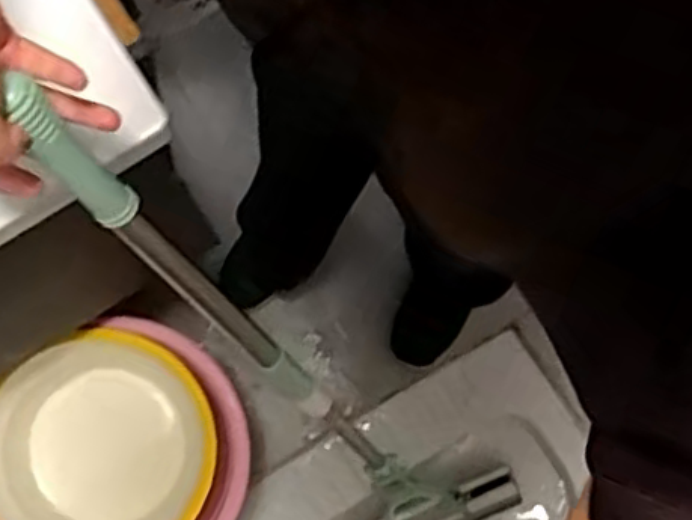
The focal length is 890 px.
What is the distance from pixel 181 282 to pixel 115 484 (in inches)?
23.32

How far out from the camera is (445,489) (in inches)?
55.92

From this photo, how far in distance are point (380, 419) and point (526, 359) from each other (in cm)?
25.1

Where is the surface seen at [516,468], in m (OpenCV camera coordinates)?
(0.269, 0.328, 1.411)

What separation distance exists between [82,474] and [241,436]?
24.7cm

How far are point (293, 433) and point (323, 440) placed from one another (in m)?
0.050

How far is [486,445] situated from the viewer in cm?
142.1

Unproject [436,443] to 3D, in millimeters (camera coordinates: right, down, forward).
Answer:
(144, 293, 1426)

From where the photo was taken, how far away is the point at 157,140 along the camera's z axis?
2.098ft

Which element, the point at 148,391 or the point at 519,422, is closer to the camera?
the point at 148,391

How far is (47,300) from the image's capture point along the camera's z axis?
0.923 meters

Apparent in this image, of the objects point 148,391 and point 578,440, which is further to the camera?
point 578,440

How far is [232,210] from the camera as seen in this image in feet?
4.598

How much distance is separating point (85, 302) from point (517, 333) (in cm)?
72.1

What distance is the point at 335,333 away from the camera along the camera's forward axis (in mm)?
1449

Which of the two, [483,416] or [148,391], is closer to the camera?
[148,391]

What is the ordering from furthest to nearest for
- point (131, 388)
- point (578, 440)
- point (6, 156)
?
point (578, 440)
point (131, 388)
point (6, 156)

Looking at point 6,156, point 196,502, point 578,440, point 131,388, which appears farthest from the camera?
point 578,440

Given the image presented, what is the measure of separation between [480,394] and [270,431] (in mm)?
342

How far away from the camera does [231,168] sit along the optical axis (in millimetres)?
1403

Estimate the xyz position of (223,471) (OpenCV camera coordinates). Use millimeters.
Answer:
(-149, 258, 1090)

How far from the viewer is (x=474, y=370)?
1.431 meters

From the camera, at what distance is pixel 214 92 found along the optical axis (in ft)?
4.625
